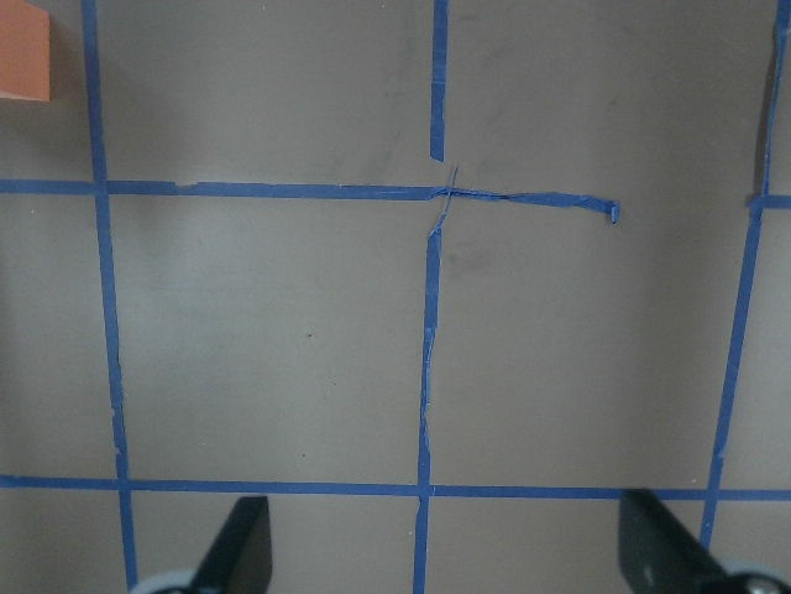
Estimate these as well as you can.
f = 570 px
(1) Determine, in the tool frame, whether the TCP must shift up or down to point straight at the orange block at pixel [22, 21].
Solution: It's up in the gripper's frame.
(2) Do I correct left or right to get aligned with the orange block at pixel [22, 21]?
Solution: Should be left.
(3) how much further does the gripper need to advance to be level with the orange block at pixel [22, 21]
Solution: Looks like 22.7 cm.
